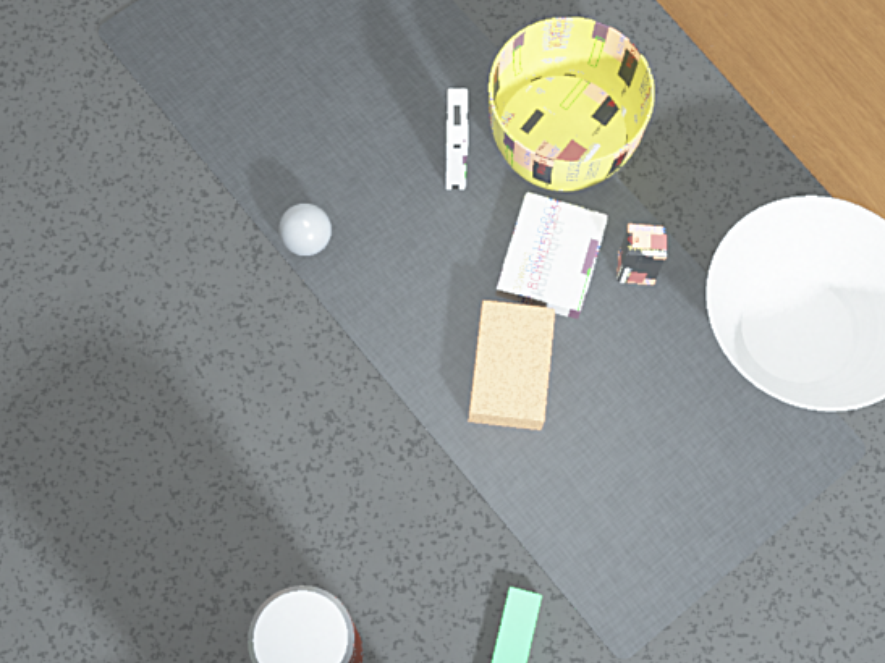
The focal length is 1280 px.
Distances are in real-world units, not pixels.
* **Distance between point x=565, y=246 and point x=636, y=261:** 61 millimeters
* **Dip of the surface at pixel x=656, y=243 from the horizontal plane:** 0°
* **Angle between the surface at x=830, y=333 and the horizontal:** 0°
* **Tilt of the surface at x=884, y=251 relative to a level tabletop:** 59°
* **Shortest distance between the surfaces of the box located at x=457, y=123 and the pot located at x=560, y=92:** 17 millimeters
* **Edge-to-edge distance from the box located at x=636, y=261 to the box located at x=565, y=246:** 16 millimeters
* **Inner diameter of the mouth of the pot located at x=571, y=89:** 122 millimeters
